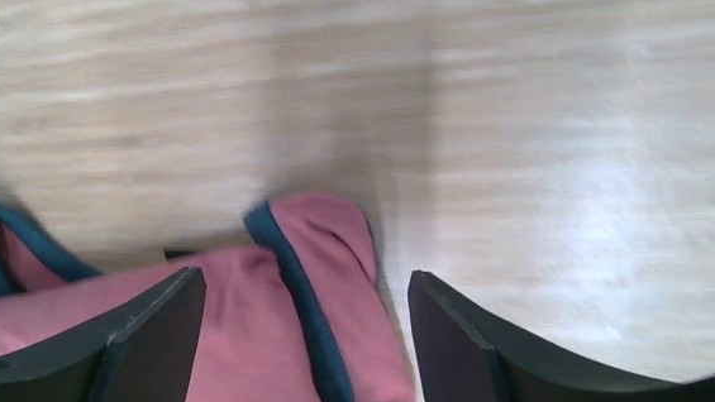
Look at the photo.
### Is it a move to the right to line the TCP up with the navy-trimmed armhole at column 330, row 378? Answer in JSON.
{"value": true}

